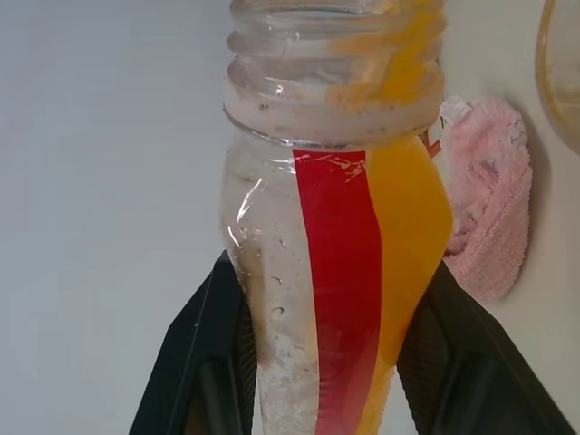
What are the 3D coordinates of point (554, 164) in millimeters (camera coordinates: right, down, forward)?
(212, -42, 290)

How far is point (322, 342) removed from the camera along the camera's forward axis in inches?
2.75

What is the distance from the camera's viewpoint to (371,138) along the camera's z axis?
61 mm

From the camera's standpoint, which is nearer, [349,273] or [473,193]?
[349,273]

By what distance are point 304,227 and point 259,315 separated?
2.3 centimetres

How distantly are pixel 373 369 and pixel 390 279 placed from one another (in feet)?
0.08

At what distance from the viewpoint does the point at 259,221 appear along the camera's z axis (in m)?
0.07

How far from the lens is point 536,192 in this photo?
0.31m

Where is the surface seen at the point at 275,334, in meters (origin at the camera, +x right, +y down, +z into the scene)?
(-0.003, 0.024, 0.073)

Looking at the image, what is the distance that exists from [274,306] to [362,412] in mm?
40

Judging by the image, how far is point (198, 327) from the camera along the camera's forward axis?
2.56 inches

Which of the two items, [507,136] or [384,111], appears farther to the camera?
[507,136]

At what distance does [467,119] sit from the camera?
1.153 ft

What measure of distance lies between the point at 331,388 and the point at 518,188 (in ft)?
0.90

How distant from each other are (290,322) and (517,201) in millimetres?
282

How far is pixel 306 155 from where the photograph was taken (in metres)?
0.06

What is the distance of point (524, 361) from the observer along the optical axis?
63mm

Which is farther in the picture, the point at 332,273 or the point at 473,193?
the point at 473,193

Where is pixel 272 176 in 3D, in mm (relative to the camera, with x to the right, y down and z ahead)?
(-3, -7, 64)

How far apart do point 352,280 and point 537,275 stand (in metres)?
0.31

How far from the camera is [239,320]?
0.07 meters
